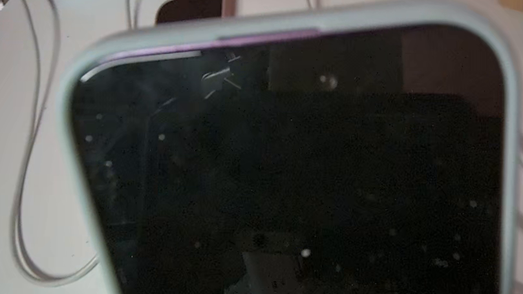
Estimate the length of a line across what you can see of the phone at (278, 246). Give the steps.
Real size ≈ 7.9 cm
Opposite edges: (93, 246), (515, 246)
Apparent size = 515 - 93 = 422 px
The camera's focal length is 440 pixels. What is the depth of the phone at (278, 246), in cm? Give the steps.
Depth = focal length × real size / apparent size = 440 × 7.9 / 422 = 8.2 cm
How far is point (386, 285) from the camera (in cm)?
8.2
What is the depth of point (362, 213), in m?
0.08
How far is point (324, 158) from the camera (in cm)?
7.6
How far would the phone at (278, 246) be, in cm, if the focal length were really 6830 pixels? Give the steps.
Depth = focal length × real size / apparent size = 6830 × 7.9 / 422 = 127.9 cm
